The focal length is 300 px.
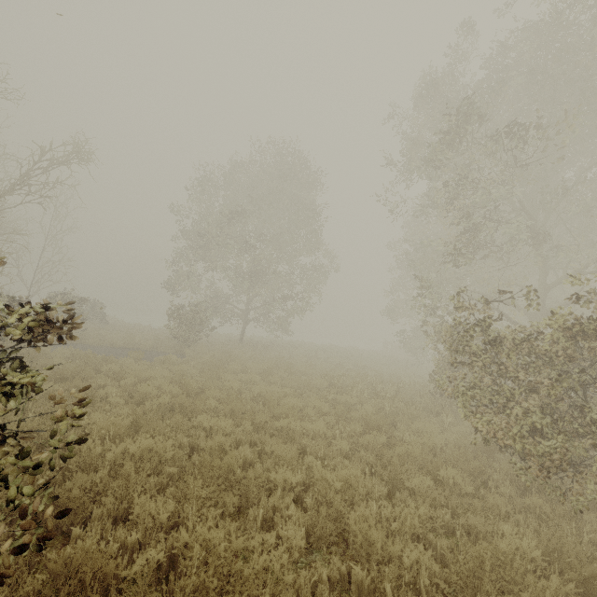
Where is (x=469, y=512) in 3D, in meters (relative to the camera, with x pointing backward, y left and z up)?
(-4.31, -2.47, -3.09)

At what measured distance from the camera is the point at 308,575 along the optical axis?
10.8ft

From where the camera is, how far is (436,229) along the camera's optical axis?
80.6 ft

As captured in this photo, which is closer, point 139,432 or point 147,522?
point 147,522

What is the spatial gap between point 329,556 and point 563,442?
4.25m

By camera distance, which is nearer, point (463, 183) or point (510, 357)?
point (510, 357)

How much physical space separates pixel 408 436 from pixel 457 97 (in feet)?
49.1

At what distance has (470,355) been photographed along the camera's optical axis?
652cm

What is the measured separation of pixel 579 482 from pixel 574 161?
53.8 feet

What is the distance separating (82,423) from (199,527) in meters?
4.29

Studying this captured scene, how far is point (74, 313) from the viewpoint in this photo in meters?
3.97

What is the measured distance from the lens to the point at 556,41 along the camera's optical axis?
1145cm

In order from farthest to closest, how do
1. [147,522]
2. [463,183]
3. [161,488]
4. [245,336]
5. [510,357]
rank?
[245,336]
[463,183]
[510,357]
[161,488]
[147,522]

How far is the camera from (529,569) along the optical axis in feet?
11.8

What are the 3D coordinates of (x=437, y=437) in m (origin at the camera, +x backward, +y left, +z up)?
(-7.80, -3.65, -3.62)

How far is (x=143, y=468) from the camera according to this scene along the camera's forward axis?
181 inches

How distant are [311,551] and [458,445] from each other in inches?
206

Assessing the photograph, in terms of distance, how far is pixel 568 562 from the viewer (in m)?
3.59

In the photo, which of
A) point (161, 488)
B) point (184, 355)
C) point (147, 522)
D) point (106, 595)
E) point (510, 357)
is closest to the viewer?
point (106, 595)

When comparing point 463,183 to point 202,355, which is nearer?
point 463,183

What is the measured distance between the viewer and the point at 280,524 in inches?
148

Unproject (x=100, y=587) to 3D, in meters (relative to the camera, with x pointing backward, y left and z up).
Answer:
(-2.57, 1.71, -2.49)

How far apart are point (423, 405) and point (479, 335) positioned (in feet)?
18.0
